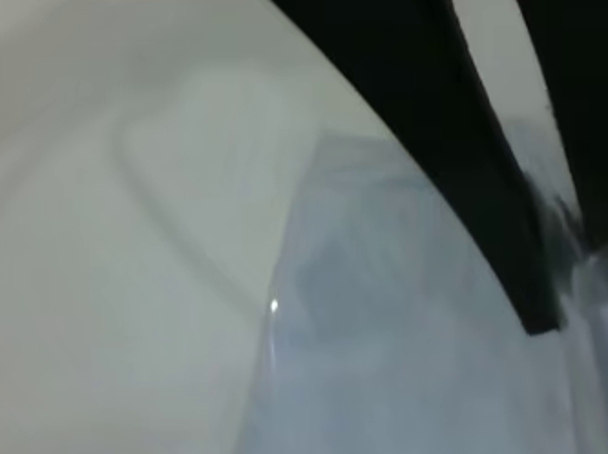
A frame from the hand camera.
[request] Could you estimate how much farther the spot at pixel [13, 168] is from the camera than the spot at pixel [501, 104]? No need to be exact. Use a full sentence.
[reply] How much farther the spot at pixel [13, 168] is than the spot at pixel [501, 104] from the camera: 2 inches.
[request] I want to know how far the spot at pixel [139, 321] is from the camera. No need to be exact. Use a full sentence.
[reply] The spot at pixel [139, 321] has a depth from the camera of 13 inches.
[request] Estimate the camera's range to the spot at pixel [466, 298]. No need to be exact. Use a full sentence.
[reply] By my estimate, the spot at pixel [466, 298] is 12 inches from the camera.
